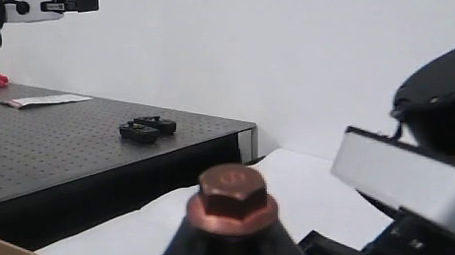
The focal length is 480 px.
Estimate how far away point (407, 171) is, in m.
0.185
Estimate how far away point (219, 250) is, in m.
0.094
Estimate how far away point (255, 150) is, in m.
1.042
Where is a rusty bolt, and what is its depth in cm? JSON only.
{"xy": [231, 205], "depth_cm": 9.2}
